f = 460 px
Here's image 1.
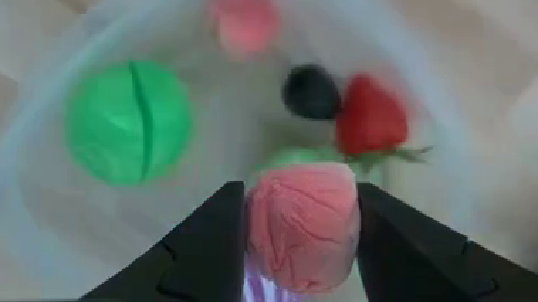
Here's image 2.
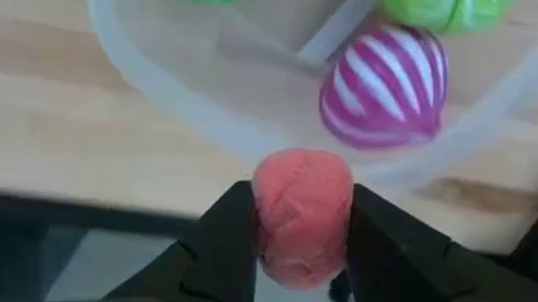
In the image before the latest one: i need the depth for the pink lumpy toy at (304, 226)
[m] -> I'd say 0.096 m.
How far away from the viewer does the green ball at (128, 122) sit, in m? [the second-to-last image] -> Somewhere near 0.173 m.
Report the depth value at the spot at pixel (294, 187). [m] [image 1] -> Close to 0.099 m.
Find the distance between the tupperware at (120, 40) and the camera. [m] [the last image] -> About 0.199 m from the camera.
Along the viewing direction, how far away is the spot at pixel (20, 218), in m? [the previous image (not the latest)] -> Roughly 0.235 m.
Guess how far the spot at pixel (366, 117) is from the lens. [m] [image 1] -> Roughly 0.205 m.
